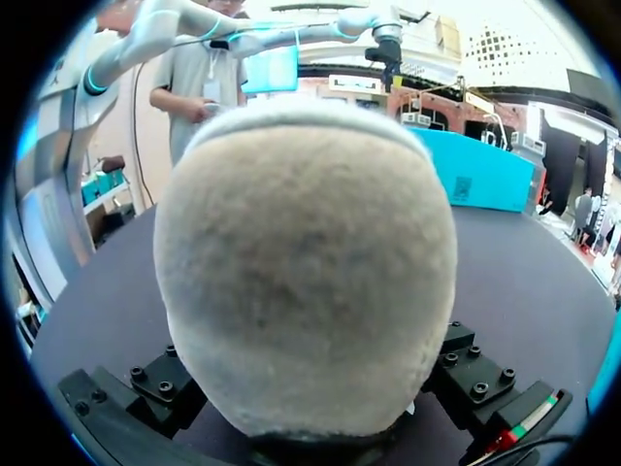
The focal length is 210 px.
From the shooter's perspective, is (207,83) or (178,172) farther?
(207,83)

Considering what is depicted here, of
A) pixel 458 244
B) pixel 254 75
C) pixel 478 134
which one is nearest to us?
pixel 458 244

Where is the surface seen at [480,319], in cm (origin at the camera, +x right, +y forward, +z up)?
(13.0, 12.3, -6.7)

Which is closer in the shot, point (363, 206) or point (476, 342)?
point (363, 206)

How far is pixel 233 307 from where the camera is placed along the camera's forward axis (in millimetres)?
39

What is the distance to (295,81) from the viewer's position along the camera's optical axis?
1144mm

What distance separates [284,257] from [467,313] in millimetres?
167

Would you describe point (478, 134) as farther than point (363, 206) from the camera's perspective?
Yes

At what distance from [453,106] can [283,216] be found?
259.06 inches

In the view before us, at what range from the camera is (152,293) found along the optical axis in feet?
0.468

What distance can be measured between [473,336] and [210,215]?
9.8 centimetres

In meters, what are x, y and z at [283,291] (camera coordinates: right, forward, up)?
(-0.008, 0.039, -0.010)

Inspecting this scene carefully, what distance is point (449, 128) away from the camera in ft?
14.441

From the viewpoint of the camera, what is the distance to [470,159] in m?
0.291

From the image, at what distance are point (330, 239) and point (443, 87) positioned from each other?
6606 millimetres

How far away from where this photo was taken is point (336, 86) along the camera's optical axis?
14.524 feet

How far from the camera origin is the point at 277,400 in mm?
40

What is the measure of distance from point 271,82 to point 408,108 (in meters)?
4.913

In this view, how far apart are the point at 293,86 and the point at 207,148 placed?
5.170 ft

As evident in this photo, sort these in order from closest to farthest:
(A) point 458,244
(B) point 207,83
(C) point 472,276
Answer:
(C) point 472,276 < (A) point 458,244 < (B) point 207,83

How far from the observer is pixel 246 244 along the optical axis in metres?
0.037

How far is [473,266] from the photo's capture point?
18.3cm

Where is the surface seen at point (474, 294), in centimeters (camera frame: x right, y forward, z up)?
(14.1, 14.8, -5.2)
